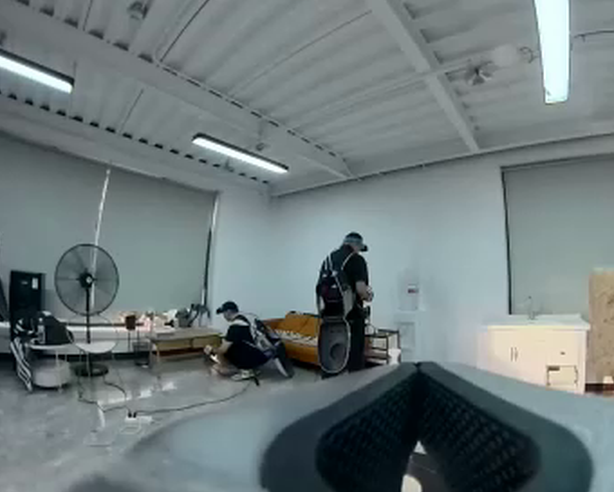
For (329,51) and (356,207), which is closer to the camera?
(329,51)

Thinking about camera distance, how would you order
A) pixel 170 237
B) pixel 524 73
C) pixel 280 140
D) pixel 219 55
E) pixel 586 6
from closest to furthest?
pixel 586 6
pixel 524 73
pixel 219 55
pixel 280 140
pixel 170 237

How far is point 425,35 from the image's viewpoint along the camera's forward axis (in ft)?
4.490

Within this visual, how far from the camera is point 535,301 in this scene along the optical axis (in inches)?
80.06

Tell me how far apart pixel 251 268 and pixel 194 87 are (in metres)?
3.142

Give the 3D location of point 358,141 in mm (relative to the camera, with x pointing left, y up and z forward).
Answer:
(-565, 1244, 3090)

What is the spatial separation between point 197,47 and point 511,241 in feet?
11.007

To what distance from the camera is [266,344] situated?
3193mm

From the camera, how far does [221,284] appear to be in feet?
15.053

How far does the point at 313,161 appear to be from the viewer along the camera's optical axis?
3.336m

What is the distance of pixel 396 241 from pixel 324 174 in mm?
1565

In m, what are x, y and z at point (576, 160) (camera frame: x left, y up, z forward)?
(-2.632, 0.860, 1.737)

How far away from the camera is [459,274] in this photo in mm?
2613

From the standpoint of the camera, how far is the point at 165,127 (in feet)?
10.544

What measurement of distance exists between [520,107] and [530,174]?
776mm

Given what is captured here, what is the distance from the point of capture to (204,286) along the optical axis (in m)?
4.522

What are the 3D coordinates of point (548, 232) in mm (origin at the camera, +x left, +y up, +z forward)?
(-2331, 94, 1971)

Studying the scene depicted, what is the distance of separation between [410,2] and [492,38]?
62.4 cm

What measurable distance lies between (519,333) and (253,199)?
4.459 meters

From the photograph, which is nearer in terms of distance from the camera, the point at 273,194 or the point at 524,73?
the point at 524,73

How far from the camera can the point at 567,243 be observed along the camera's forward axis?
1.815 metres

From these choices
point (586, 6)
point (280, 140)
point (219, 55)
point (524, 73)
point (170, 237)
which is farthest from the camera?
point (170, 237)

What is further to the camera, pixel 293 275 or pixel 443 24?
pixel 293 275
